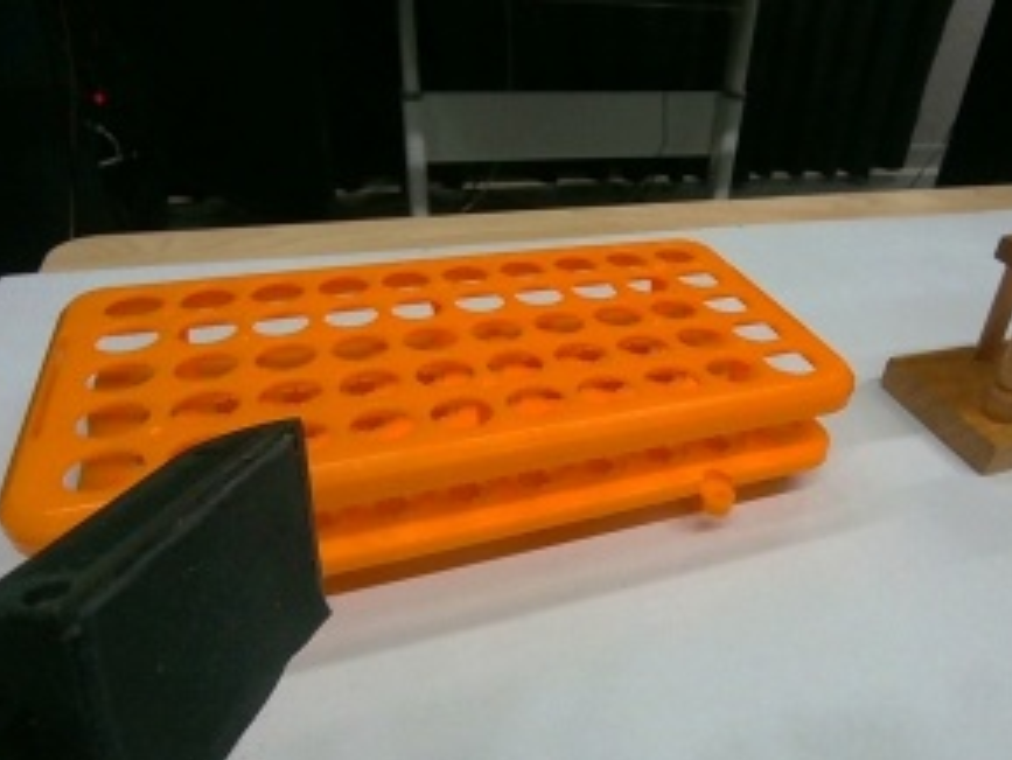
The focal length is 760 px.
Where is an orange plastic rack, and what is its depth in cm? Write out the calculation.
Location: (537, 390)
Edge pixels: (14, 452), (851, 379)
Size in pixels = √((851 - 14)² + (452 - 379)²) = 840 px
True size ≈ 24.1 cm
Distance from the camera = focal length · true size / size in pixels = 760 · 24.1 / 840 = 21.8 cm
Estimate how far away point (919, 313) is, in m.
0.41
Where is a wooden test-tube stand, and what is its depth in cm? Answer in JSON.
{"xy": [964, 387], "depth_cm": 32.0}
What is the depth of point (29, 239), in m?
1.19
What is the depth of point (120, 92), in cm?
169.9
